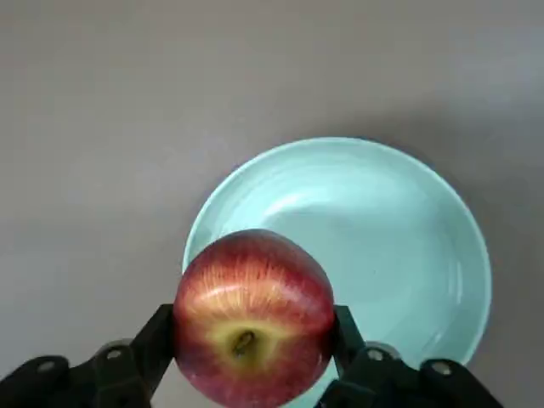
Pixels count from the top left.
**How far away from the viewer does the spot at pixel x=264, y=171 sit? I need it in centimetres. Roughly is fine.**
I'd estimate 22 cm.

**Which of the red apple at x=253, y=317 and the spot at pixel x=490, y=86 is at the front, depth-wise?**
The red apple at x=253, y=317, I think.

**Estimate how far from the lens the spot at pixel x=95, y=236 is. I need it in centimetres. Roughly is fine.**
Somewhere near 26 cm.

